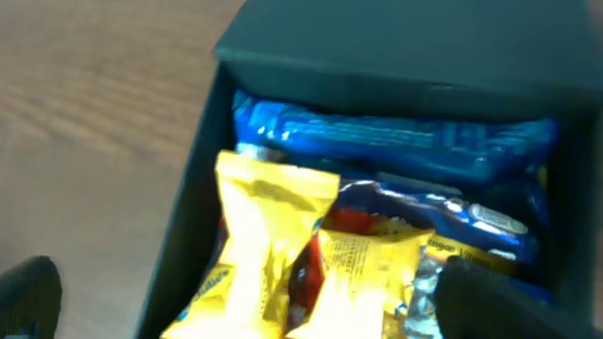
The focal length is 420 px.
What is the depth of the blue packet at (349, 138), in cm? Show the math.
Physical size ≈ 17.3 cm
Edge pixels: (236, 128), (547, 156)
Size in pixels = √((547 − 236)² + (156 − 128)²) = 312 px
Depth = focal length × physical size / size in pixels = 420 × 17.3 / 312 = 23.3 cm
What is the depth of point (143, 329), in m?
0.216
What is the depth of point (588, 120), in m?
0.197
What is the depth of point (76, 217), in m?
0.338
